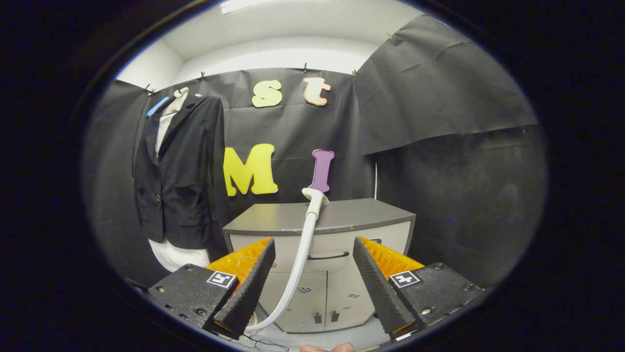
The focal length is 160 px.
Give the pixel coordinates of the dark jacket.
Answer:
[178,171]

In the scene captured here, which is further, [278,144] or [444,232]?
[278,144]

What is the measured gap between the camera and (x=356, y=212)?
489 millimetres

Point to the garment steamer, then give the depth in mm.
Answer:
[315,198], 479 mm

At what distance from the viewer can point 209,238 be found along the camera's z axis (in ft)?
1.238

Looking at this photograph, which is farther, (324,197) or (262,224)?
(324,197)

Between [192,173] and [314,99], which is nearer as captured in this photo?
[192,173]

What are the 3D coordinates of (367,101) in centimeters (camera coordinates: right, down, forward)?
(30.6, -53.1, 81.4)

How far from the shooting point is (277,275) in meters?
0.358

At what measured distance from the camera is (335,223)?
395 millimetres

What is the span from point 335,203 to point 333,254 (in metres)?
0.282

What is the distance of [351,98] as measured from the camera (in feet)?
3.080

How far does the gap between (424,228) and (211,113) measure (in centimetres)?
101.5

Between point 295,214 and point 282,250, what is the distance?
15.7 cm

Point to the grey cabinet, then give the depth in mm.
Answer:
[371, 215], 444 mm

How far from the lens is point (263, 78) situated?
2.692 ft

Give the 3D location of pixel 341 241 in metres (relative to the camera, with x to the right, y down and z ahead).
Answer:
(0.063, 0.187, 0.374)

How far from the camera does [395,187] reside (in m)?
0.782

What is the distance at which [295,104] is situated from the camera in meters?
0.884

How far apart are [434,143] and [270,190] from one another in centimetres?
87.0
